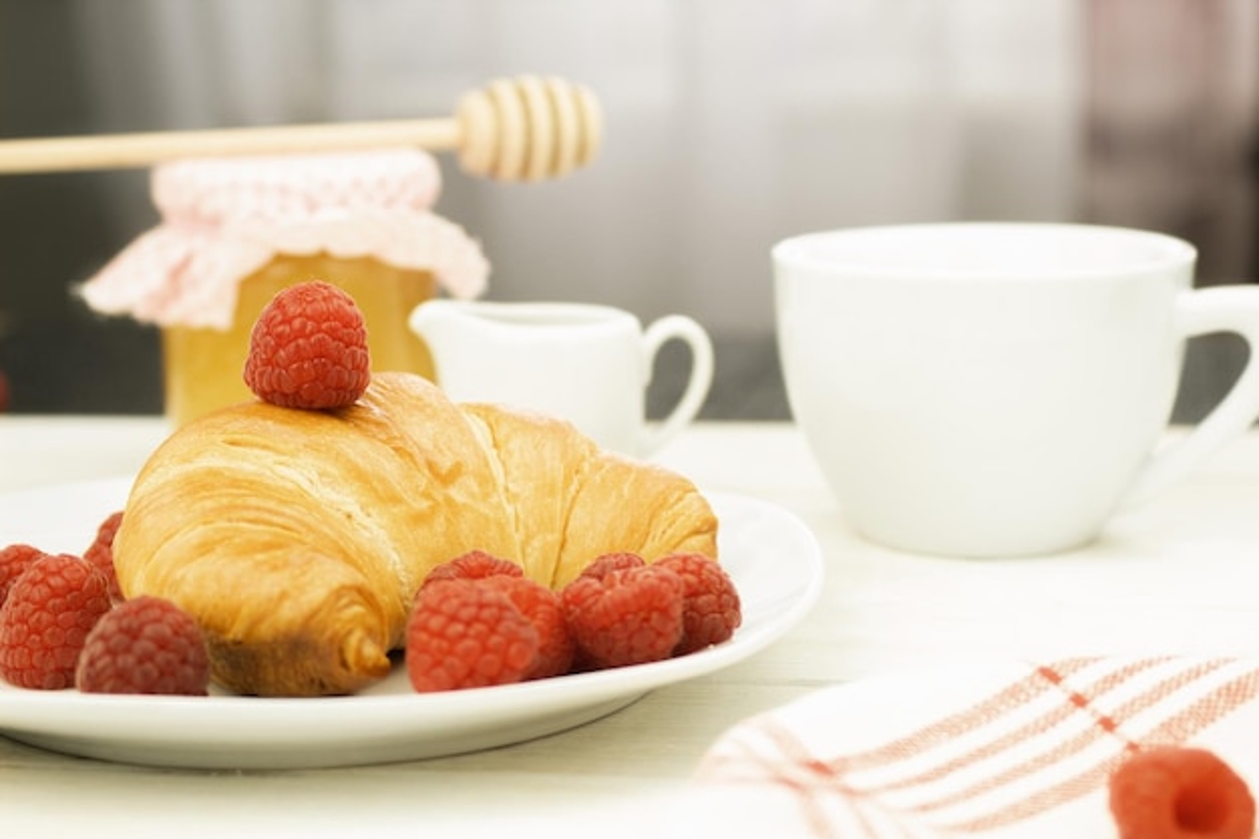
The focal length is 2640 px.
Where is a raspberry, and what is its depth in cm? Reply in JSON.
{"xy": [143, 652], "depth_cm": 44.3}
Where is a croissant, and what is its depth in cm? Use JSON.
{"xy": [375, 524], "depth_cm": 48.8}
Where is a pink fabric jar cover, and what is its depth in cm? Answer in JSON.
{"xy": [274, 226], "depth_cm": 64.5}
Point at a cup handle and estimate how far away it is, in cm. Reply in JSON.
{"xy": [692, 383], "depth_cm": 64.6}
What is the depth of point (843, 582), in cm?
55.7
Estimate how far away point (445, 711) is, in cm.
43.8
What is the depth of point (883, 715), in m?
0.44
